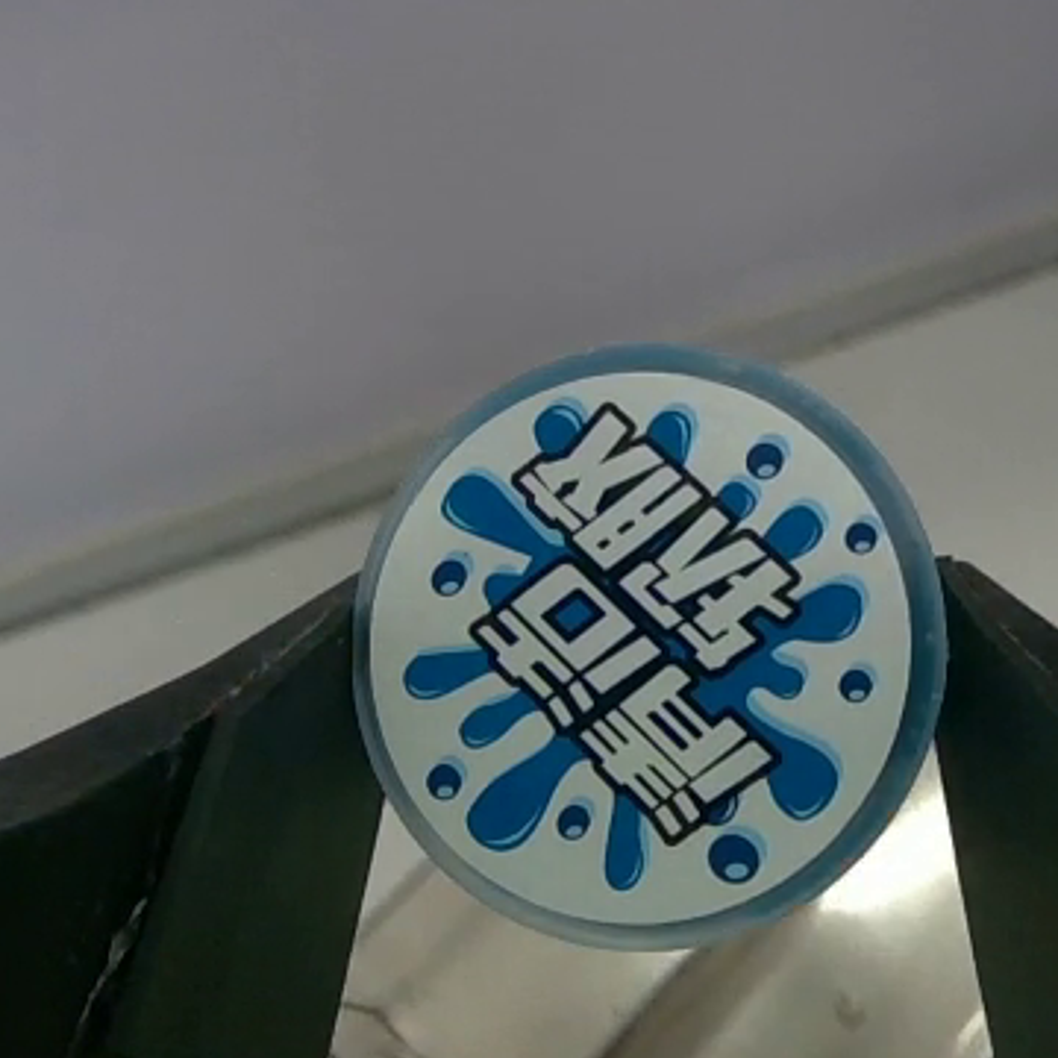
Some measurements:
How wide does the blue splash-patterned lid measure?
6.1 cm
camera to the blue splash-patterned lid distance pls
11.8 cm
